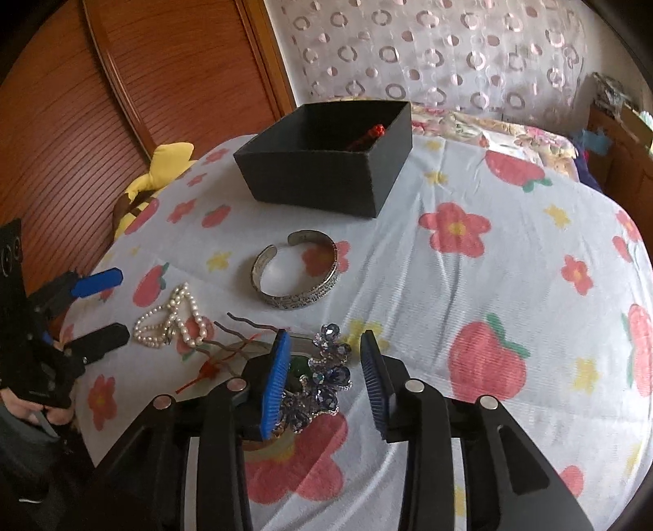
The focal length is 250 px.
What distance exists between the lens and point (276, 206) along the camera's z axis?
0.737 ft

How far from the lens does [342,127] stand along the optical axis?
0.249 m

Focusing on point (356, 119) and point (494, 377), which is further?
point (356, 119)

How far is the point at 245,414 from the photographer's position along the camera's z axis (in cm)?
6.5

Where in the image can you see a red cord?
(208, 369)

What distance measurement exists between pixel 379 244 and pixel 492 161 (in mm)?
178

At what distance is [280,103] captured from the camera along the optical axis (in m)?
1.107

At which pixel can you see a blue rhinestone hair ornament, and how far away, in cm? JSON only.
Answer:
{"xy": [326, 374], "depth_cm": 11.2}

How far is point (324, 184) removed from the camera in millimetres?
179

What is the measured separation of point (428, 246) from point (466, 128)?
1.019 m

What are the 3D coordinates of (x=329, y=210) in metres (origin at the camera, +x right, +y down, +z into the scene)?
(0.004, -0.053, 0.203)

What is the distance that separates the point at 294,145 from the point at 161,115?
30.40 inches

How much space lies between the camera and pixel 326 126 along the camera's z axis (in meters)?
0.256

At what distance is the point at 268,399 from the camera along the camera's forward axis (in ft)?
0.239

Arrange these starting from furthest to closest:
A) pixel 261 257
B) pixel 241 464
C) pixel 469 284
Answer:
pixel 261 257, pixel 469 284, pixel 241 464

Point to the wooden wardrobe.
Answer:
(135, 94)

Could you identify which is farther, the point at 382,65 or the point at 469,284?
the point at 382,65

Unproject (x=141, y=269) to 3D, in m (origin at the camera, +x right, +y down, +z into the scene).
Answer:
(-0.204, -0.007, 0.226)

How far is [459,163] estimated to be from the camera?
212 mm

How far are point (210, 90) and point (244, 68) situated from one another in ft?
0.764
